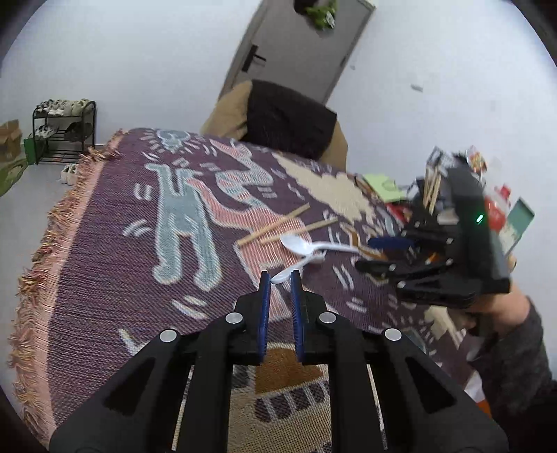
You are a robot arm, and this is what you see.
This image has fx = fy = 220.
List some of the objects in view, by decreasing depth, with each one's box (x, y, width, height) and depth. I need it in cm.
- green sticky note pad: [363, 174, 43, 28], 69.9 cm
- white plastic spoon: [280, 235, 79, 21], 27.7 cm
- white plastic spoon: [270, 252, 57, 32], 24.1 cm

